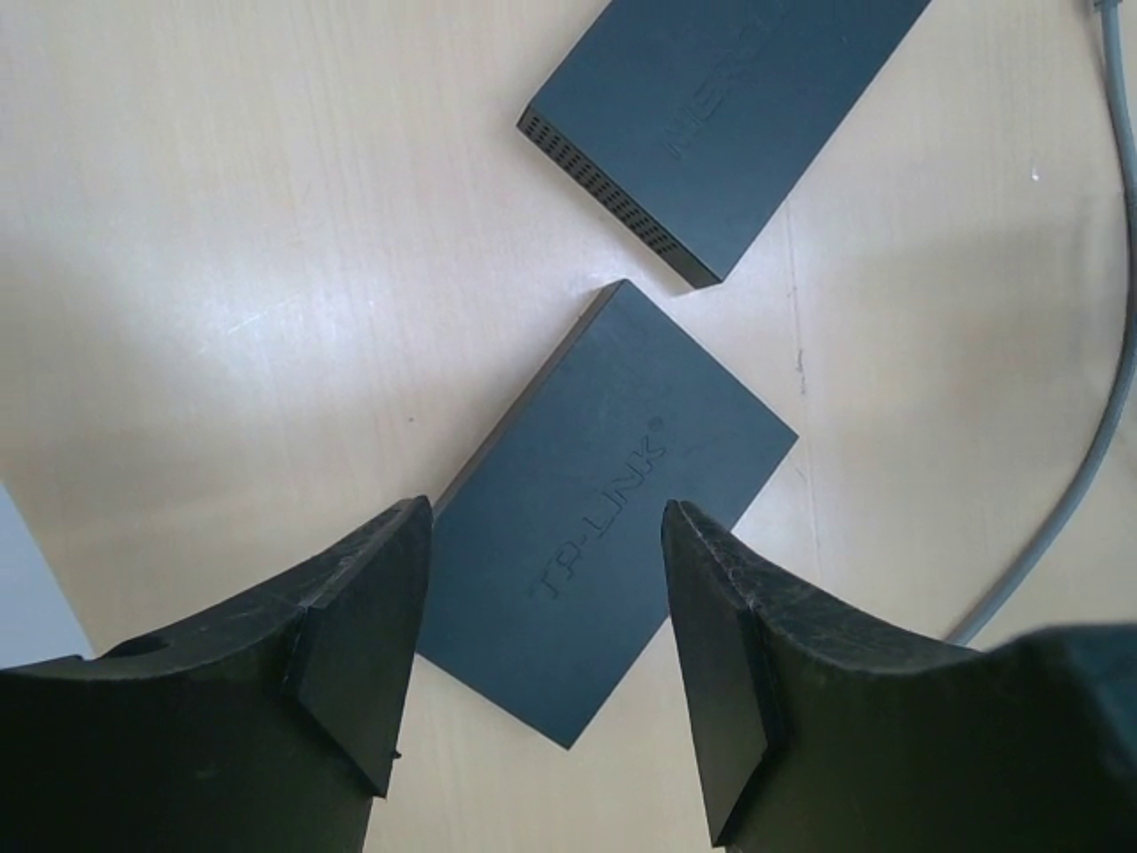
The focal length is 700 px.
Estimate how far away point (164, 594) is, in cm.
25.1
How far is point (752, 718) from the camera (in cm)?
7.9
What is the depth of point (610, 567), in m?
0.268
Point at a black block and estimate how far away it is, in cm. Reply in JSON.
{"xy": [546, 599], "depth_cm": 26.3}
